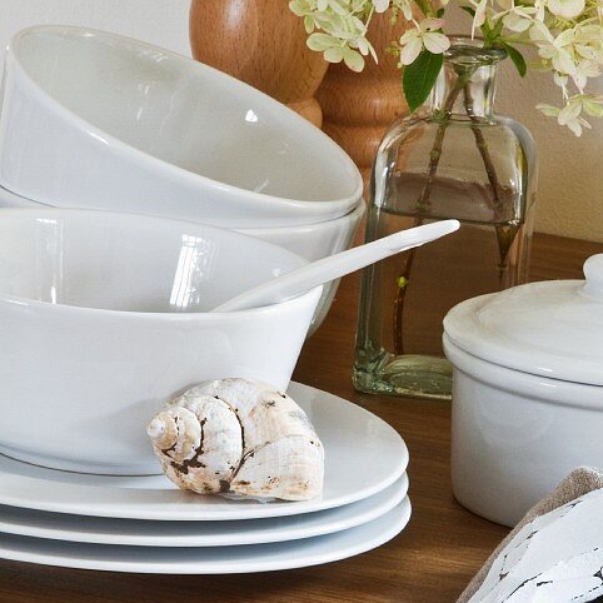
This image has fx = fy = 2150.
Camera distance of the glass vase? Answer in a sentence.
The glass vase lies at roughly 103.1 cm from the camera.
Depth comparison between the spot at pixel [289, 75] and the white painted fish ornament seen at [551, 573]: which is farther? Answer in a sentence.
Ranking the spot at pixel [289, 75] and the white painted fish ornament seen at [551, 573] by depth, the farther comes out as the spot at pixel [289, 75].
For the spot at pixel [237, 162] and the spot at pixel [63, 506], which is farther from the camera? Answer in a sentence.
Of the two, the spot at pixel [237, 162] and the spot at pixel [63, 506], the farther is the spot at pixel [237, 162].
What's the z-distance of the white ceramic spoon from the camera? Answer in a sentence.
The camera is separated from the white ceramic spoon by 86.8 cm.
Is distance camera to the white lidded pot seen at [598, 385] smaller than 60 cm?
No.
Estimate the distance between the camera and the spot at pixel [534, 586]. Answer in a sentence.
The camera sees the spot at pixel [534, 586] at a depth of 80.2 cm.
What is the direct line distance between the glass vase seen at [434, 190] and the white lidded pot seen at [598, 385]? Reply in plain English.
Straight-line distance, the glass vase seen at [434, 190] to the white lidded pot seen at [598, 385]: 19.9 cm.
